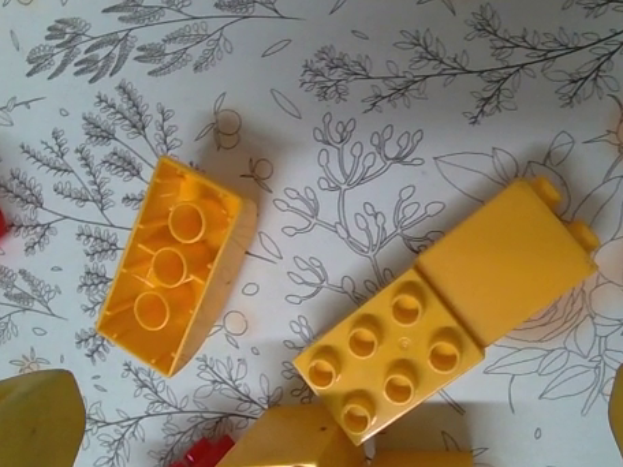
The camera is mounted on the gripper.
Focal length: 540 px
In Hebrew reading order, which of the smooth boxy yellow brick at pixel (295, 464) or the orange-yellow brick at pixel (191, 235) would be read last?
The orange-yellow brick.
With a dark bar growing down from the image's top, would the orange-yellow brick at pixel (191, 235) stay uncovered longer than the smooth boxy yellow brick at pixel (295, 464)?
No.
